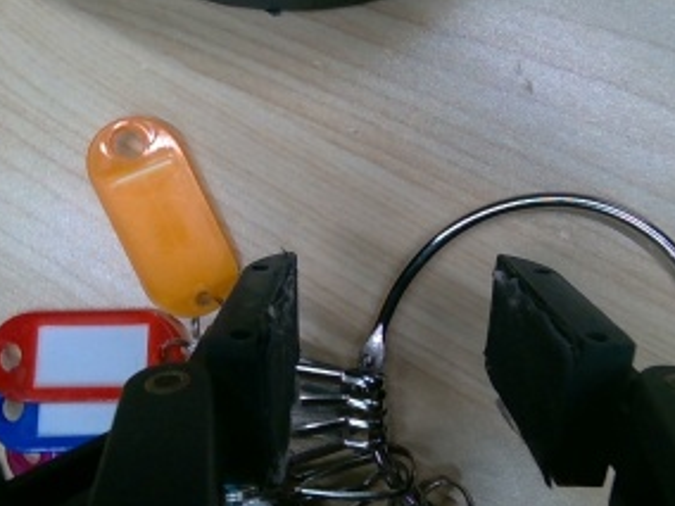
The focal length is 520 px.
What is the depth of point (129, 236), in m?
0.117
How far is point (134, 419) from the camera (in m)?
0.062
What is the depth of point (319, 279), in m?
0.123
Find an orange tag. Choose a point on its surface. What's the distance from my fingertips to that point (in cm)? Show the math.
Where the fingertips would meet: at (394, 307), depth ≈ 11.2 cm
Orange tag: at (162, 217), depth ≈ 11.7 cm
Ahead = object depth - fingertip depth = 11.7 - 11.2 = 0.5 cm
Right of the fingertips ≈ -5.2 cm
Down from the fingertips ≈ -2.0 cm
Straight-line distance = √(ahead² + right² + down²) = √(0.5² + (-5.2)² + (-2.0)²) = 5.6 cm
